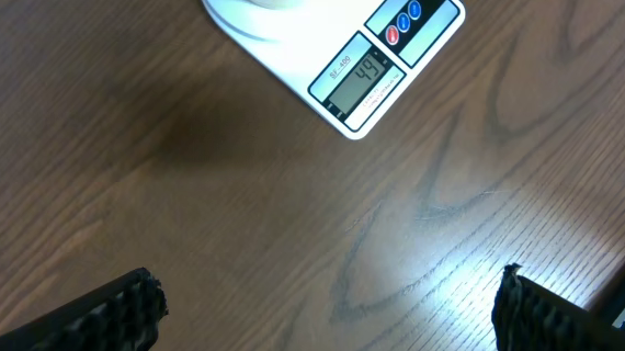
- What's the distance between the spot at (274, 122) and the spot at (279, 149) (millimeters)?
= 25
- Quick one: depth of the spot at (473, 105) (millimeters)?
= 307
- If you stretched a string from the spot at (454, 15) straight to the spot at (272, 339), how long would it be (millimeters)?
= 319
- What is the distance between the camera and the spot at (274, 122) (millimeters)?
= 317
